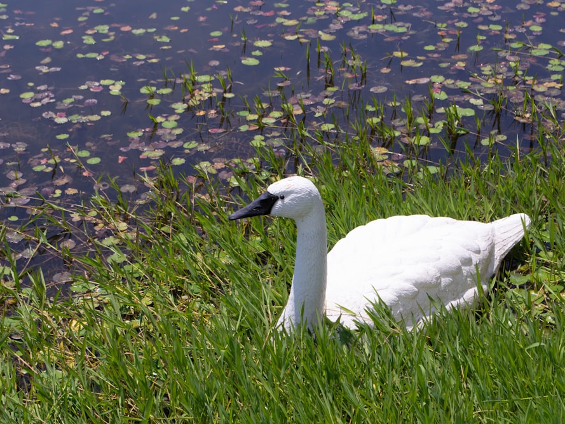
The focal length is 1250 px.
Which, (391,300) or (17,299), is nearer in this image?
(391,300)

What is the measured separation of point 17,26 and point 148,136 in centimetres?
468

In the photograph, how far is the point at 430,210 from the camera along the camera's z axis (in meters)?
7.94

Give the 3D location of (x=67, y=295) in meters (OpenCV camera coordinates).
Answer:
(-1.47, 0.58, 8.59)

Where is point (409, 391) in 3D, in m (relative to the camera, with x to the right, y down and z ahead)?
(0.50, 0.71, 4.94)

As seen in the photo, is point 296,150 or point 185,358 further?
point 296,150

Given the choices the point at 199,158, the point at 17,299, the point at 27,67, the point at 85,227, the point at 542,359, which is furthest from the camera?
the point at 27,67

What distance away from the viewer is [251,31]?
15.3m

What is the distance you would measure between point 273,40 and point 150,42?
1.51m

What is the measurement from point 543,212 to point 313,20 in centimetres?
782

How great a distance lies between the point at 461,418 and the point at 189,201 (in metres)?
5.14

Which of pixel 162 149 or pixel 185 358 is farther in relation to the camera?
pixel 162 149

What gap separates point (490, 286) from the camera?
6765 millimetres

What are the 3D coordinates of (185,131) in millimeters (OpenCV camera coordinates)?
(-937, -772, 12067)

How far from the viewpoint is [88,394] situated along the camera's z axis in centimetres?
566

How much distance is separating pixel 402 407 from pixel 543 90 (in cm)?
769

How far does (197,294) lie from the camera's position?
25.0ft

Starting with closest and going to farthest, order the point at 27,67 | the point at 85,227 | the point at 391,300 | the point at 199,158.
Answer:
the point at 391,300, the point at 85,227, the point at 199,158, the point at 27,67

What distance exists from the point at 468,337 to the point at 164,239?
3976mm

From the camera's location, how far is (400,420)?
474cm

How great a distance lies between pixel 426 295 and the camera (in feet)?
20.8

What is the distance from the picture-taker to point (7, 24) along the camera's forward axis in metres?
15.9

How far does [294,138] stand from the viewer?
1054 cm
